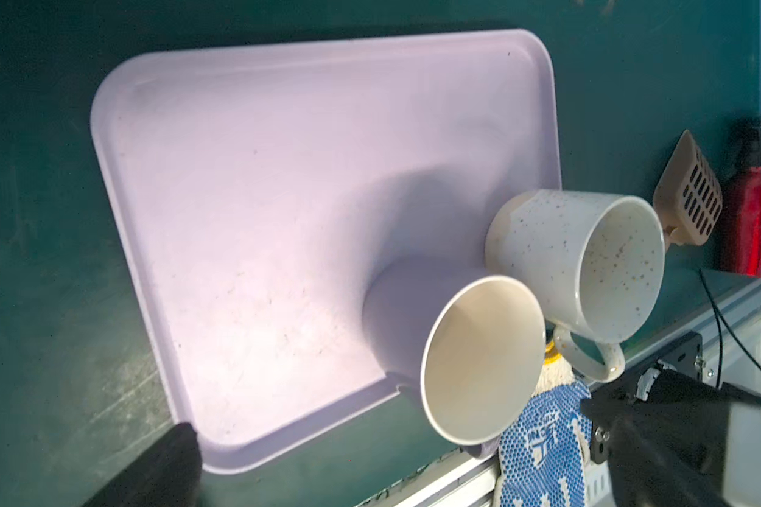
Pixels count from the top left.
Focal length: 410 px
Compute the distance from the fingertips to the speckled cream mug seen at (578, 262). Tell me briefly.
17.9 cm in a straight line.

